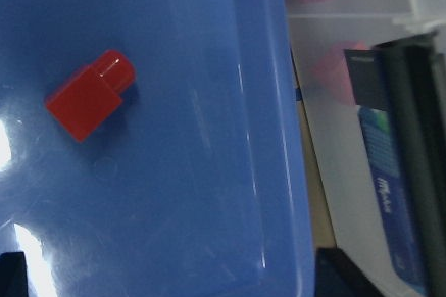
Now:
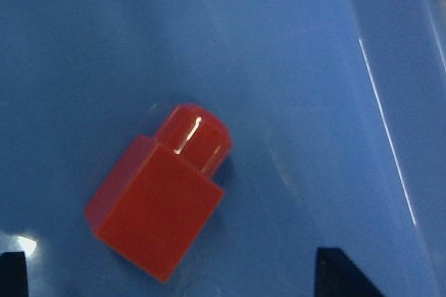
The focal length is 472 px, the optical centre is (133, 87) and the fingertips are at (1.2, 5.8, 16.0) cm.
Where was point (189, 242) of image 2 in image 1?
[97, 122]
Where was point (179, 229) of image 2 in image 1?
[93, 114]
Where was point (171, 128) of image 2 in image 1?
[101, 61]
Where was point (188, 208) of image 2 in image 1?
[100, 104]
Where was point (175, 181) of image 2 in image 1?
[95, 87]
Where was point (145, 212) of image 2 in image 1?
[76, 99]
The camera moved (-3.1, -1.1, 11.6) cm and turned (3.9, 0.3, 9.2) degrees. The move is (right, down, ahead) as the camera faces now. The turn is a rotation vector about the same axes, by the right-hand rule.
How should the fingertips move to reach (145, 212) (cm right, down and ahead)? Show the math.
Same point in image 1: (76, 99)
Lens distortion: small
Corrected for the turn = (76, 99) rotated by (-3.9, -0.3, -9.2) degrees = (78, 140)
Shift in y = 140 - 212 = -72 px
Pixels from centre = 140 - 87 = 53 px
Depth = (focal length · move down - pixels from centre · move ahead) / shift = (472 · (-1.1) - 53 · 11.6) / (-72) = (-519.2 - 614.8) / (-72) = -1134 / (-72) = 15.8 cm
Right of the camera = (x - centre x) · depth / focal length = (145 - 133) · 15.8 / 472 = 0.4 cm
Down from the camera = (y - centre y) · depth / focal length = (212 - 87) · 15.8 / 472 = 4.2 cm
Offset = (right, down, depth) - fingertips = (0.4, 4.2, 15.8) - (1.2, 5.8, 16.0) = (-0.8, -1.6, -0.2) cm
Is that point where the fingertips would close? maybe
